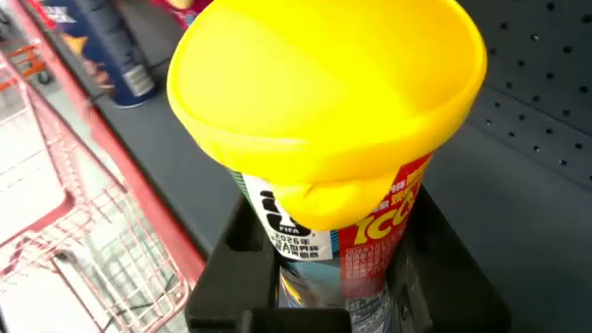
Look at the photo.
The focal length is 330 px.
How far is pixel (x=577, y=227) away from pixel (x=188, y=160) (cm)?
36.6

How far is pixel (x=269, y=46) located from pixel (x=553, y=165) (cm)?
35.0

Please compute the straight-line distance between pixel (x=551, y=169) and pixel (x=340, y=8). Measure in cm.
34.1

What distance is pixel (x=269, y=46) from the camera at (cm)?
6.5

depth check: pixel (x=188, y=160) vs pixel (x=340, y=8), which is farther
pixel (x=188, y=160)

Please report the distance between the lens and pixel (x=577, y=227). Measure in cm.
27.9

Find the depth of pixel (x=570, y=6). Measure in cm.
24.3

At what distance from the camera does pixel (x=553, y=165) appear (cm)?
31.1

